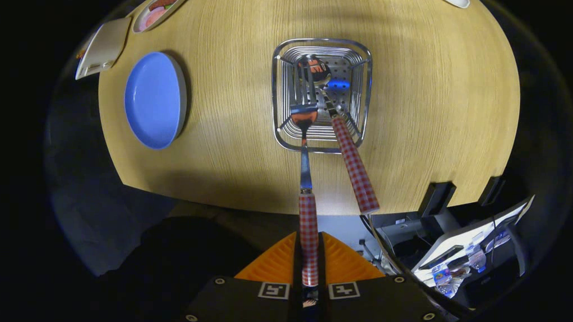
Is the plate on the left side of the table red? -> No
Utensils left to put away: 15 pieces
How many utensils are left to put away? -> 15 pieces
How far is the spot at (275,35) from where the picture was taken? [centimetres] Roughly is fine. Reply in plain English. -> The camera is separated from the spot at (275,35) by 18 cm.
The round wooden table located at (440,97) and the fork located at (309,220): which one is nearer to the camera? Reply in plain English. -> Between the round wooden table located at (440,97) and the fork located at (309,220), the lens is nearest to the fork.
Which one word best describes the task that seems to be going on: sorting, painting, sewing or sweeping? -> Sorting
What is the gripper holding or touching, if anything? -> The gripper is holding a fork by its checkered handle.
